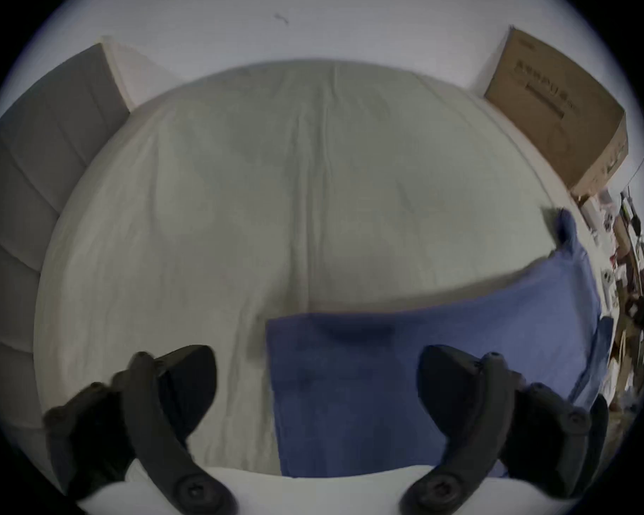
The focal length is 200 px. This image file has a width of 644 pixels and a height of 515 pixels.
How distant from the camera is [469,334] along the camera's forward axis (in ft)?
0.37

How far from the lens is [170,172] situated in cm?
17.5

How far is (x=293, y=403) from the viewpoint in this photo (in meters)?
0.10

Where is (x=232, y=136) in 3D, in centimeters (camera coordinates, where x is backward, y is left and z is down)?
(-20.1, 10.9, -14.9)

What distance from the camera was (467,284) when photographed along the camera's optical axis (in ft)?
0.43

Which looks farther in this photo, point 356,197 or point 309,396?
point 356,197

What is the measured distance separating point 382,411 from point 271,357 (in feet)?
0.24

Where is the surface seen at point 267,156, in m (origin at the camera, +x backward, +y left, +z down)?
(-0.182, 0.055, -0.103)

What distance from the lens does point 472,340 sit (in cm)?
11.2

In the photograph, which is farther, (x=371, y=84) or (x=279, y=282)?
(x=371, y=84)

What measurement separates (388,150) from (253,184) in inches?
5.89

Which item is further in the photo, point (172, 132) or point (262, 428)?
point (172, 132)

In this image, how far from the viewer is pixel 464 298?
0.13 metres

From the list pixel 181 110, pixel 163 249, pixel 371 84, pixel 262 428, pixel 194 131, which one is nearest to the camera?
pixel 262 428

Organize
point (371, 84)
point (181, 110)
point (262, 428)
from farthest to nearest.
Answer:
point (371, 84)
point (181, 110)
point (262, 428)

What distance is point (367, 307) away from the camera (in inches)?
4.82

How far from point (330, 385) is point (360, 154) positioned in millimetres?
204

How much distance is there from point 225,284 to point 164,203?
0.397 ft

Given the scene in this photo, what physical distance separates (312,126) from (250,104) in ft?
0.45

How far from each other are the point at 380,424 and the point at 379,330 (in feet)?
0.20

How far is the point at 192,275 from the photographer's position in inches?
4.96

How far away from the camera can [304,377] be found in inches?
4.02

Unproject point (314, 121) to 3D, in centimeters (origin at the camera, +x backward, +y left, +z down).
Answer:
(-21.7, 0.8, -17.2)
